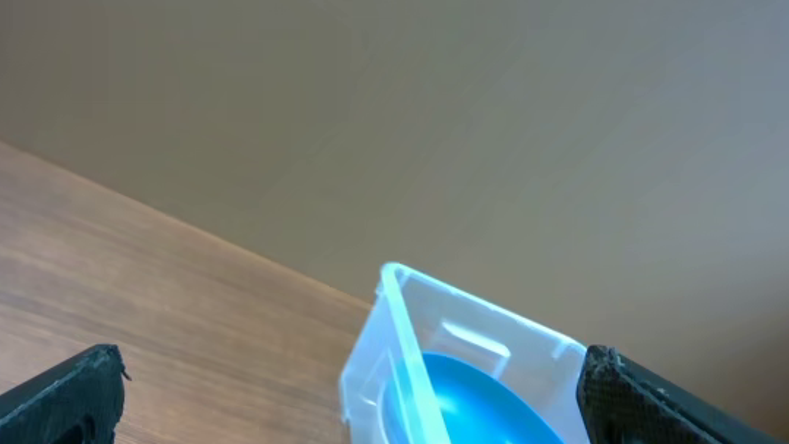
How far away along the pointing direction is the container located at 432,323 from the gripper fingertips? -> Approximately 32.1 cm.
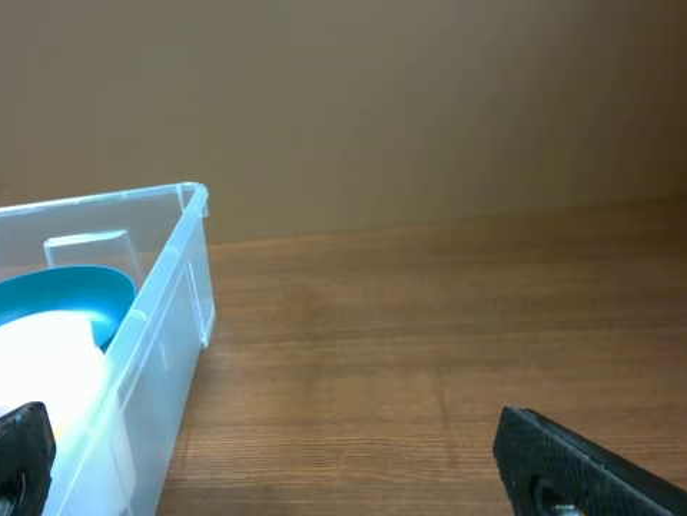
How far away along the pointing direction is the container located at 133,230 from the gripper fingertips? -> Approximately 36.8 cm.
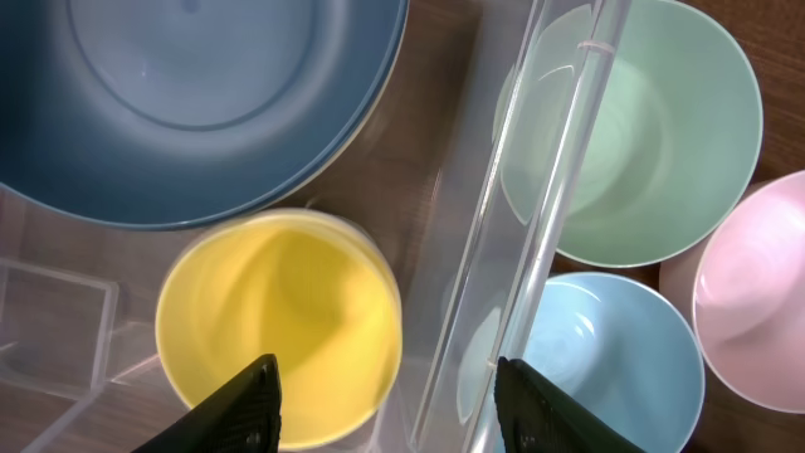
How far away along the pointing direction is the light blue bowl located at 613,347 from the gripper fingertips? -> Approximately 11.6 cm.
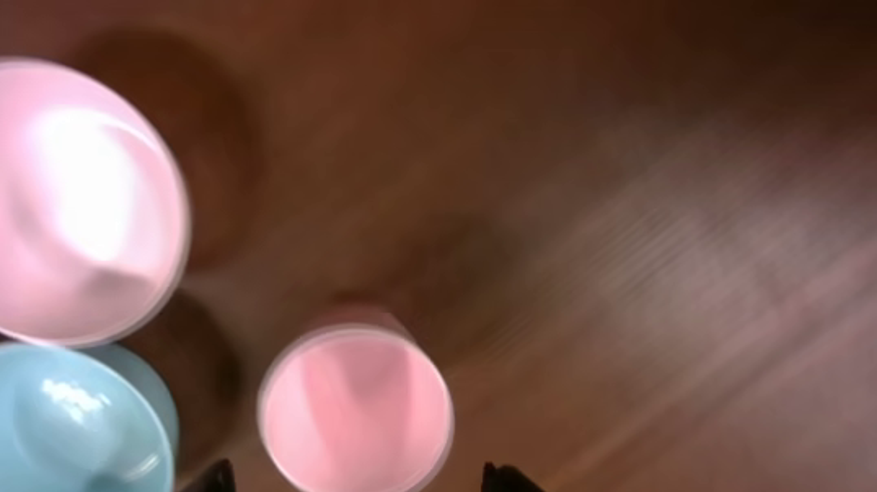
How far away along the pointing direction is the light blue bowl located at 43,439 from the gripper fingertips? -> Approximately 16.2 cm.
